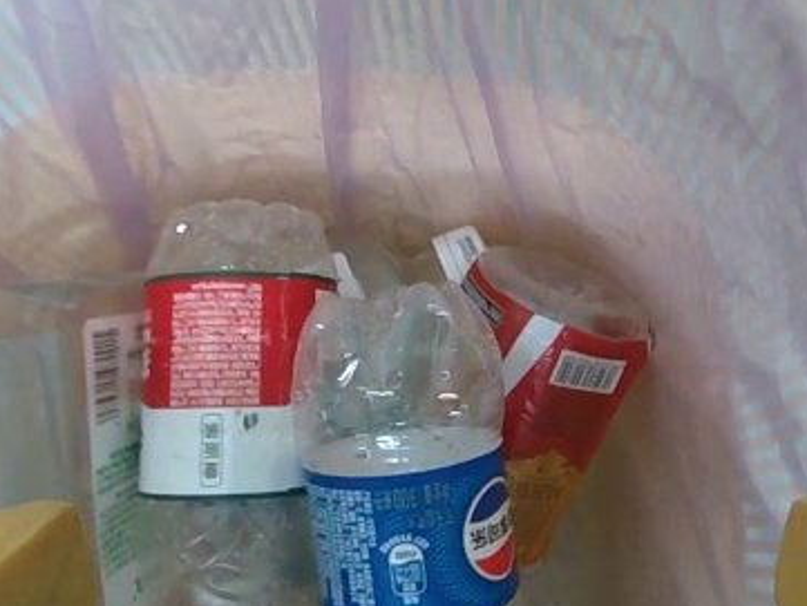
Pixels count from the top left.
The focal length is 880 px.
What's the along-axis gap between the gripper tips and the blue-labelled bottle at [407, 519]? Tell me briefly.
Roughly 99 mm.
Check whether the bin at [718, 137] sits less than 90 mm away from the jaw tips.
Nope.
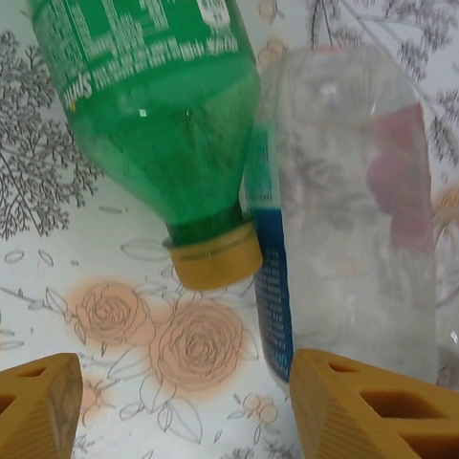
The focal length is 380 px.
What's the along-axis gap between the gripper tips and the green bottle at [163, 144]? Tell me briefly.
Roughly 35 mm.
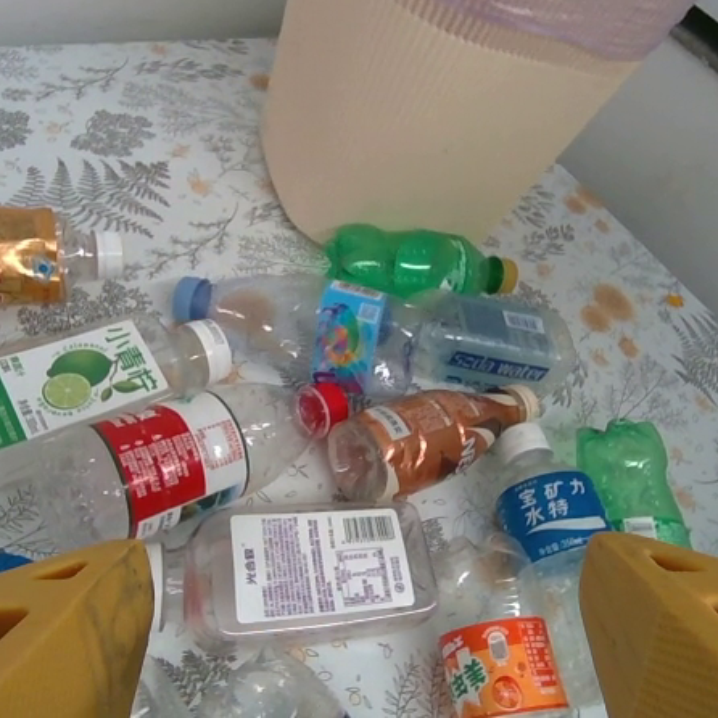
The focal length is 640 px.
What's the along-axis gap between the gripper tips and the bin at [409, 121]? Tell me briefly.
Roughly 344 mm.
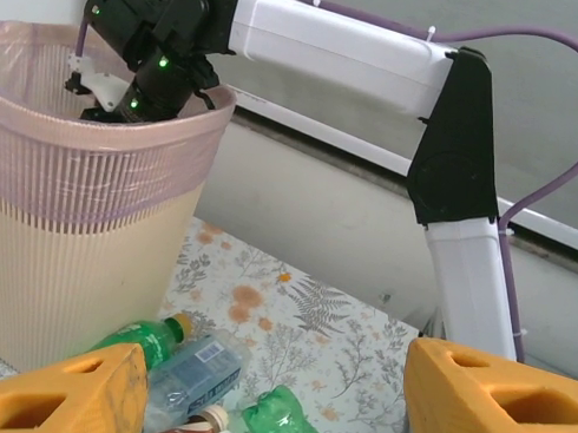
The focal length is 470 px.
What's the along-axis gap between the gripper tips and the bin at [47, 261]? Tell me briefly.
Roughly 269 mm.
